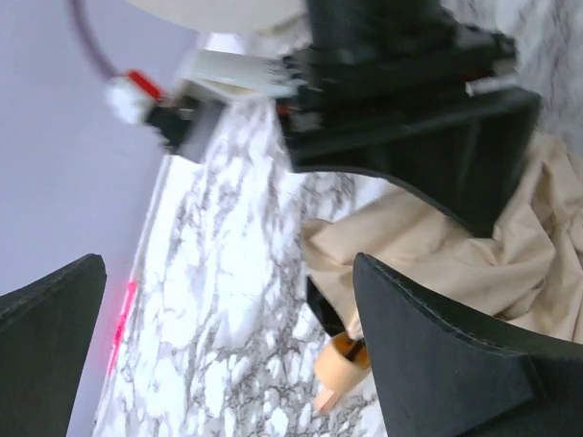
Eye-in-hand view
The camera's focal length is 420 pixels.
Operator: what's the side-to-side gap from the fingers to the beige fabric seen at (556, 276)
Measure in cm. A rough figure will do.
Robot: right by 15
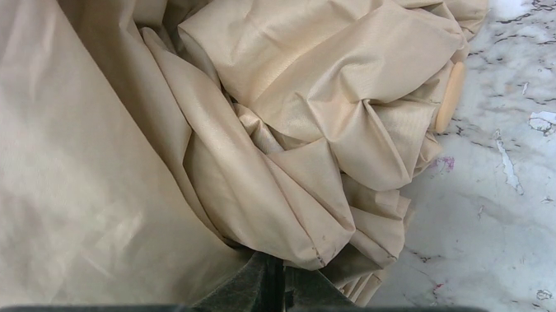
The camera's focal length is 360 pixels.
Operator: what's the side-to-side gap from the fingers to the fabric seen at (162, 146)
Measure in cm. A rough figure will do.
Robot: left by 4
